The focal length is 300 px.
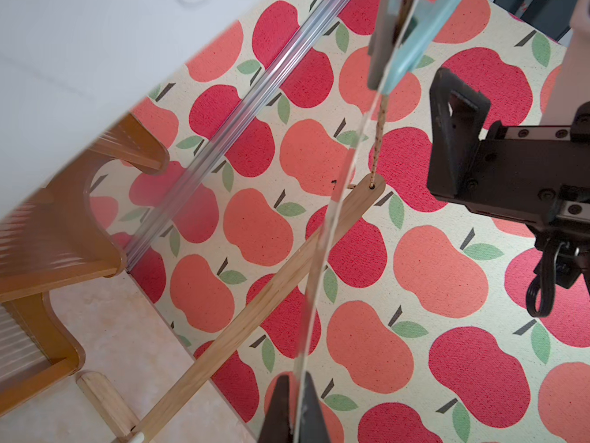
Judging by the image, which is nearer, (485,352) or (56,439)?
(56,439)

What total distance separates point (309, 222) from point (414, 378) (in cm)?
36.2

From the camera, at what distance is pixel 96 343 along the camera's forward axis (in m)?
0.47

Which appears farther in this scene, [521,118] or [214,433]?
[521,118]

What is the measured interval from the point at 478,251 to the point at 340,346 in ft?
1.07

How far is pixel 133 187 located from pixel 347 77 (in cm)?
51.7

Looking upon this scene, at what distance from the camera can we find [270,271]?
67.1cm

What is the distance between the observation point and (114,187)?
574 mm

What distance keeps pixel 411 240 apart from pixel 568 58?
44.8 centimetres

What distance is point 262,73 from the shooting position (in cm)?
68.2

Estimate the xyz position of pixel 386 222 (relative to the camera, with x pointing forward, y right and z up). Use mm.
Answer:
(627, 192, -2)

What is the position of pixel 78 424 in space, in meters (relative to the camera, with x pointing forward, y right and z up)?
(0.367, -0.271, -0.238)

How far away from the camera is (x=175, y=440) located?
17.59 inches

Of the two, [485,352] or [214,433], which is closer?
[214,433]

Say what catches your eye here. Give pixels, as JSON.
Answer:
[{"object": "card", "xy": [322, 253]}]

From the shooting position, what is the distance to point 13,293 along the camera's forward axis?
0.26 m

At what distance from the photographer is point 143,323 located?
0.58 m

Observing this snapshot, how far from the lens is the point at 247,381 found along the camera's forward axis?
66.1cm
